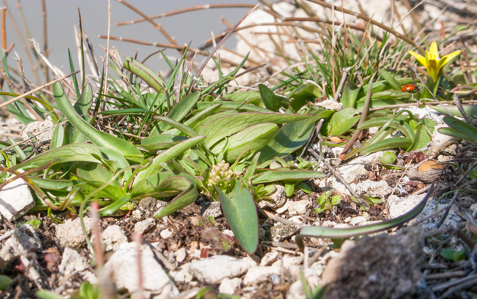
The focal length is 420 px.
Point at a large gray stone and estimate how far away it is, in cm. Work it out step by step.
Pixel: (219, 268)
Edges: (189, 271), (256, 264)
Apparent size = sqrt((256 - 189)**2 + (271 - 264)**2) = 67 px
Physical size ~ 2.4 cm
Depth = focal length * physical size / apparent size = 420 * 2.4 / 67 = 15.0 cm
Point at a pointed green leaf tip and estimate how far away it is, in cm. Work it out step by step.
Pixel: (241, 215)
Edges: (233, 179), (253, 252)
Apparent size = sqrt((253 - 233)**2 + (252 - 179)**2) = 76 px
Physical size ~ 3.0 cm
Depth = focal length * physical size / apparent size = 420 * 3.0 / 76 = 16.6 cm
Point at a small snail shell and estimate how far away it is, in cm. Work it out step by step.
Pixel: (426, 171)
Edges: (407, 175), (443, 167)
Apparent size = sqrt((443 - 407)**2 + (175 - 167)**2) = 37 px
Physical size ~ 1.7 cm
Depth = focal length * physical size / apparent size = 420 * 1.7 / 37 = 19.3 cm
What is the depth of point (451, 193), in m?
0.185
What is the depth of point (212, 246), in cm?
16.1
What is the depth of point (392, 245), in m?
0.131
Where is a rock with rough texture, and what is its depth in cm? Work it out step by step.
Pixel: (427, 210)
Edges: (387, 202), (462, 220)
Apparent size = sqrt((462 - 387)**2 + (220 - 202)**2) = 77 px
Physical size ~ 3.3 cm
Depth = focal length * physical size / apparent size = 420 * 3.3 / 77 = 18.0 cm
